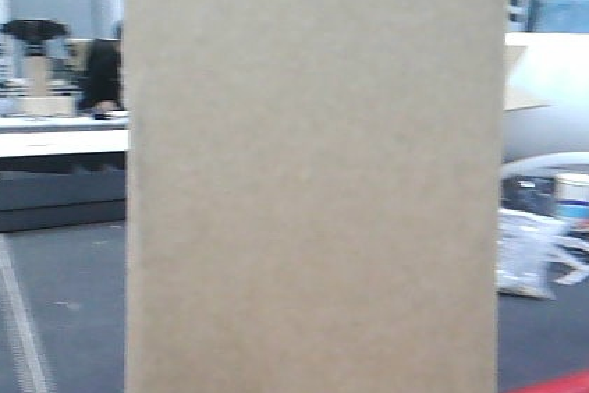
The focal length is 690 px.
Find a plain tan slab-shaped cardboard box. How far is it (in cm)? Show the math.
Location: (316, 151)
Edges: (130, 298), (493, 298)
Span in the image = 493 - 130 = 363 px
Actual span ~ 4.9 cm
Distance from the camera = focal length * actual span / span in the image = 690 * 4.9 / 363 = 9.3 cm
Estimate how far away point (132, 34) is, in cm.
9.0
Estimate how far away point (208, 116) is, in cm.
9.1
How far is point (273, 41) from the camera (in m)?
0.090
